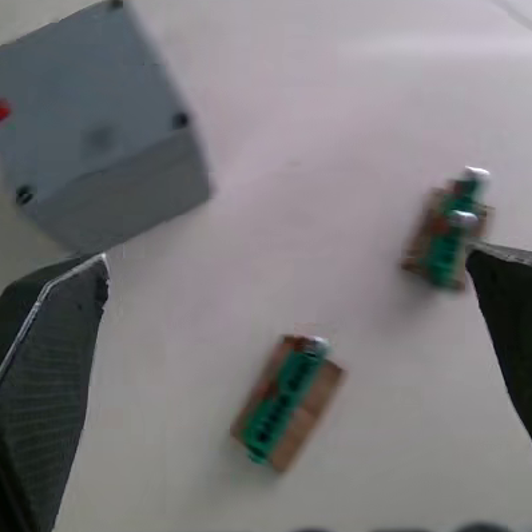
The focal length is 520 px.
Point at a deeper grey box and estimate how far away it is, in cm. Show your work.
Position in the image: (88, 122)
Opposite edges: (2, 172), (174, 89)
Size in pixels = √((174 - 2)² + (172 - 89)²) = 191 px
Real size ≈ 7.4 cm
Depth = focal length × real size / size in pixels = 520 × 7.4 / 191 = 20.1 cm
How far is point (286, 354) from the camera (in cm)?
20.2
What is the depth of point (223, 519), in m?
0.189
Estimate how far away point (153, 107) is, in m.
0.202
